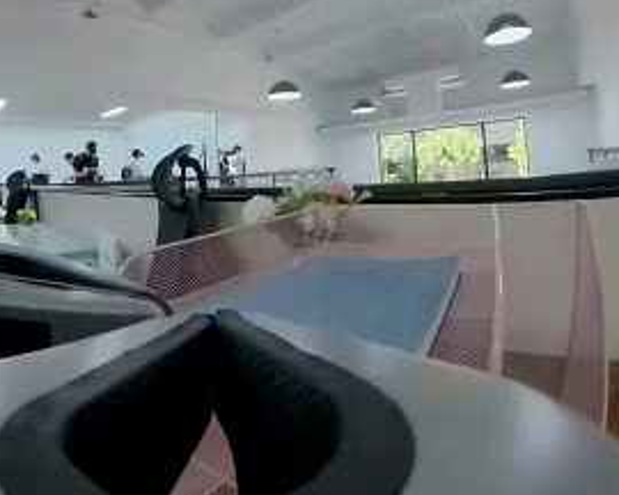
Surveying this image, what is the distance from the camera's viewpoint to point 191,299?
0.295m

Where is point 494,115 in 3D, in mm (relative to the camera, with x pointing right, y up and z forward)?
(2988, 1871, 5110)

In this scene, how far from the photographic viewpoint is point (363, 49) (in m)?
4.986

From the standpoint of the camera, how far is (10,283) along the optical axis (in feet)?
0.322

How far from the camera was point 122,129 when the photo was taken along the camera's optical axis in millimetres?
4276

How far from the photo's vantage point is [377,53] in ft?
16.743

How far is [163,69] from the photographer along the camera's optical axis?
160.97 inches

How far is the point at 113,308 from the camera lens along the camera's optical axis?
0.365 ft

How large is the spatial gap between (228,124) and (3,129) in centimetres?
336.4

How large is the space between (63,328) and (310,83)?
6.035m

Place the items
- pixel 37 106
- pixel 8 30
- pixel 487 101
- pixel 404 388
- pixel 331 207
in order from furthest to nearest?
pixel 487 101
pixel 37 106
pixel 8 30
pixel 331 207
pixel 404 388

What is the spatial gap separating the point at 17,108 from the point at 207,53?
2.932 metres

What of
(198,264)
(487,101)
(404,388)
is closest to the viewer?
(404,388)

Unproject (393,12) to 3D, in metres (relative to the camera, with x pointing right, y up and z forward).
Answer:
(1.360, 3.184, 4.222)

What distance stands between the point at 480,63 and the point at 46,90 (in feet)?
21.096

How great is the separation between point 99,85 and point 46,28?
3.450 ft

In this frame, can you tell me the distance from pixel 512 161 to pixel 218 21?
16.311 ft

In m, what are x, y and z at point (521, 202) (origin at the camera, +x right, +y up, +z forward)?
(0.358, 0.057, 0.571)

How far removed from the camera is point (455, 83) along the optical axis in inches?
202.86

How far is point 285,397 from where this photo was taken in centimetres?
8.8

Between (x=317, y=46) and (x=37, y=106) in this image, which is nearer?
(x=37, y=106)

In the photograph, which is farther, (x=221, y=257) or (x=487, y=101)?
(x=487, y=101)

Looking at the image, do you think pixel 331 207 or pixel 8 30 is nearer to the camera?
pixel 331 207
